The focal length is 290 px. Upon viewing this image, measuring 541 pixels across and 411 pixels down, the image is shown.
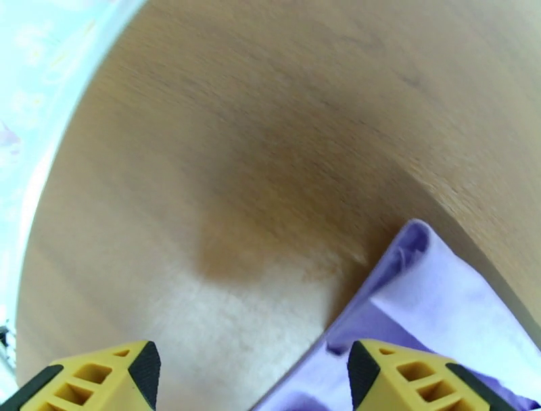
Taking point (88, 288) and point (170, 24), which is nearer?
point (170, 24)

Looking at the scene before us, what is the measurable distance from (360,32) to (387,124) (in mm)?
50

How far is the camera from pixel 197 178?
127mm

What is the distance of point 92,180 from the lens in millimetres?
133

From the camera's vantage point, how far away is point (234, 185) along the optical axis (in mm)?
126

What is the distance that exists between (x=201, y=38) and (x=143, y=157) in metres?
0.07

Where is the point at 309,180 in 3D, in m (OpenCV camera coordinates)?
(0.022, -0.014, 0.123)

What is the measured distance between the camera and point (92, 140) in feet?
0.43

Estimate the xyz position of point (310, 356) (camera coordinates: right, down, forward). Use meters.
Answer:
(0.027, 0.074, 0.132)

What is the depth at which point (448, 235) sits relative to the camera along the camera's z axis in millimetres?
120

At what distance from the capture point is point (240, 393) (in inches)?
5.57

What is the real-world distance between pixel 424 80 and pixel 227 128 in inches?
4.00

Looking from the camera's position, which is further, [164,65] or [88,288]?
[88,288]

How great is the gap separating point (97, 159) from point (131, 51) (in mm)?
62

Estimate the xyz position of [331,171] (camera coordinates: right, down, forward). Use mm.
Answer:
(32, -18, 122)

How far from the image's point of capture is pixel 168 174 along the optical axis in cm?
12.8

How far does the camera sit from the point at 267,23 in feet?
0.38

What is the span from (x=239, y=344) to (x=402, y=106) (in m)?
0.14

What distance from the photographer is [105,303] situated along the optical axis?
0.14 m

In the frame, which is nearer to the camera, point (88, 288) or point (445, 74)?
point (445, 74)

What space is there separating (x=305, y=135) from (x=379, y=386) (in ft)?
0.33
